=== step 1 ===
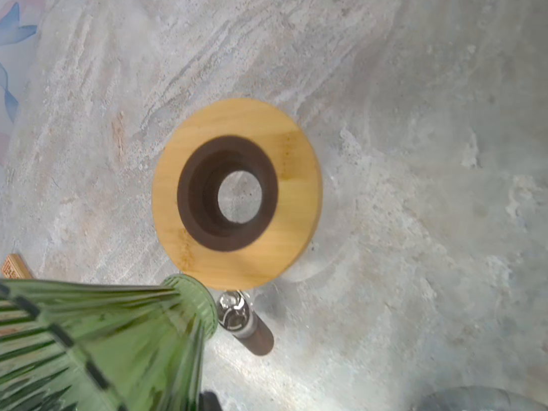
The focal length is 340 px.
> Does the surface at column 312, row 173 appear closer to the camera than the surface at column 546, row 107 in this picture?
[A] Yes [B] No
A
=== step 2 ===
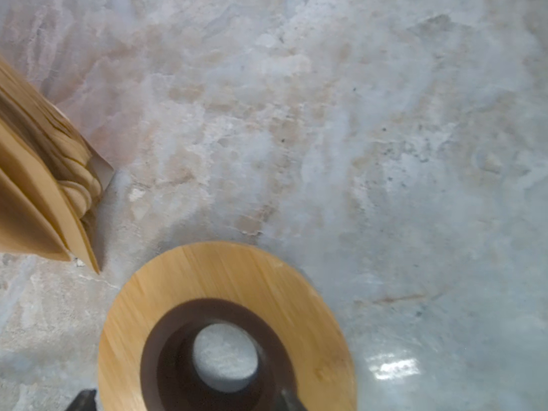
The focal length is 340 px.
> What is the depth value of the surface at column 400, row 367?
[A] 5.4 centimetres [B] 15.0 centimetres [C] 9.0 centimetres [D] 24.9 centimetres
B
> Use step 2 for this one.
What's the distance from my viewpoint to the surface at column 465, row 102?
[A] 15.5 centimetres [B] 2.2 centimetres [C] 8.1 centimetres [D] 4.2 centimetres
A
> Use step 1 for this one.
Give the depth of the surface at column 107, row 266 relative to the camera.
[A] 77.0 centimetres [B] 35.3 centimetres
B
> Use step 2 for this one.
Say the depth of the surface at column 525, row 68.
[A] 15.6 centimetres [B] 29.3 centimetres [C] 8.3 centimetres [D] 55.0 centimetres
A
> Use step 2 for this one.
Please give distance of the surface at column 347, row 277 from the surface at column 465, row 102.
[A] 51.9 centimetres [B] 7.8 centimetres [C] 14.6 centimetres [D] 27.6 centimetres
B
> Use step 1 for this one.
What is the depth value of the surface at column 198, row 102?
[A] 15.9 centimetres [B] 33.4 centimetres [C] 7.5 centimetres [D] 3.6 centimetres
B
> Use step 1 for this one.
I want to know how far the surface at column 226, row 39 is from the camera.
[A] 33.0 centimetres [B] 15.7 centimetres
A
